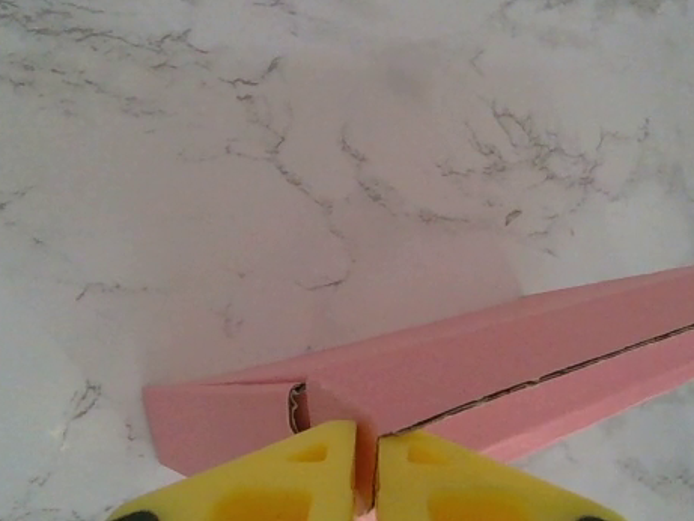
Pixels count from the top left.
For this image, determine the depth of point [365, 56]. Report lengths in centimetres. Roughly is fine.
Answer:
around 28 centimeters
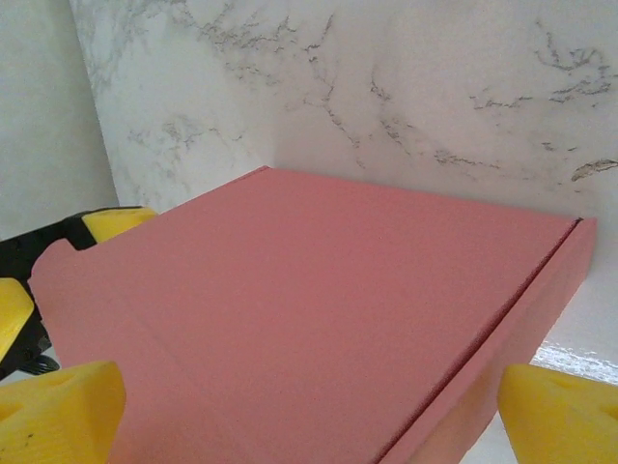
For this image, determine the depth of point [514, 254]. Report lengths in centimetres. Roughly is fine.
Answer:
around 12 centimeters
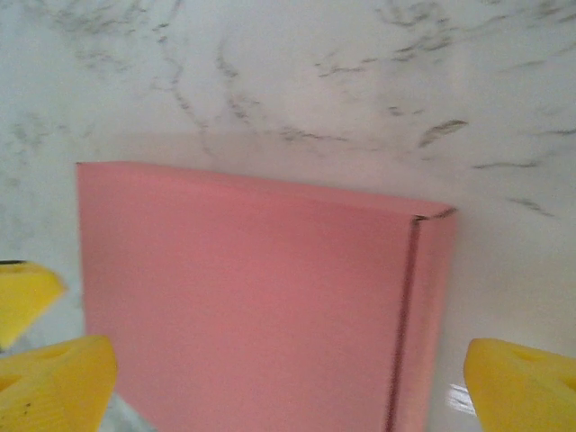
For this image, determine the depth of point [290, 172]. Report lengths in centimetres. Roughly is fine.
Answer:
around 15 centimeters
